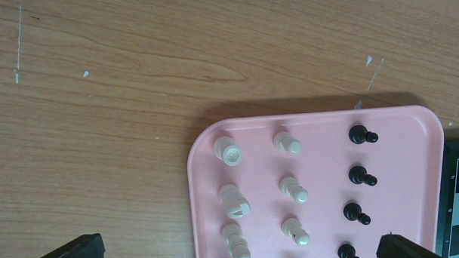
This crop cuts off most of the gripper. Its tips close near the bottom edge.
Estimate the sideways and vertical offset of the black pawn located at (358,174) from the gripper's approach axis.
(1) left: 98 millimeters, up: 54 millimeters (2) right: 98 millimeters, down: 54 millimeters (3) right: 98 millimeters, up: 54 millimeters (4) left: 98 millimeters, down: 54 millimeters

2

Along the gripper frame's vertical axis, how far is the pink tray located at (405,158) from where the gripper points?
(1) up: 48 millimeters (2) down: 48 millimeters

2

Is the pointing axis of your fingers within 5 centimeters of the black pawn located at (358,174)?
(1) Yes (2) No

2

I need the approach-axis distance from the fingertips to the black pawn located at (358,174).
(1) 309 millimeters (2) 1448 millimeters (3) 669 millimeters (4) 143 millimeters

4

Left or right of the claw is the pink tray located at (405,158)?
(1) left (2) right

2

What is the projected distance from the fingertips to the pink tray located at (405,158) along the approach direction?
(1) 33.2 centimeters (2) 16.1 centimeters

2

